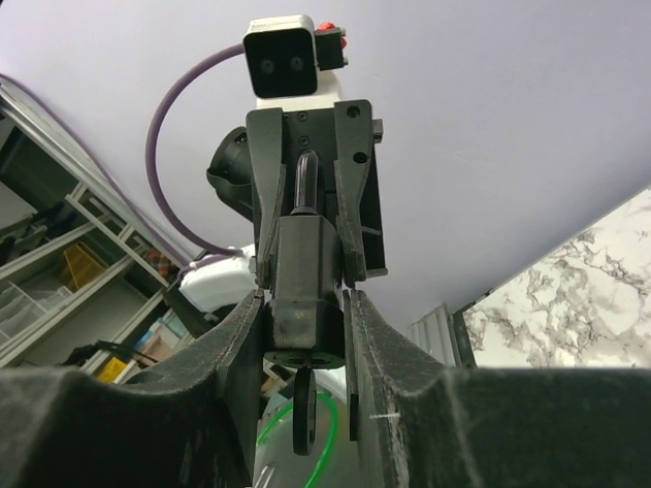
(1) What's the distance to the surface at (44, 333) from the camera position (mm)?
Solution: about 1963 mm
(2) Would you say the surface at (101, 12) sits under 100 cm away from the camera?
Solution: yes
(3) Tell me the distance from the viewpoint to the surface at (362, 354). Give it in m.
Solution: about 0.087 m
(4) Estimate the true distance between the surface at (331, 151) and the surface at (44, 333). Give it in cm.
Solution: about 226.4 cm
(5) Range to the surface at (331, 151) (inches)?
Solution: about 9.3 in
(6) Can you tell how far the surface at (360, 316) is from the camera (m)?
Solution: about 0.113 m
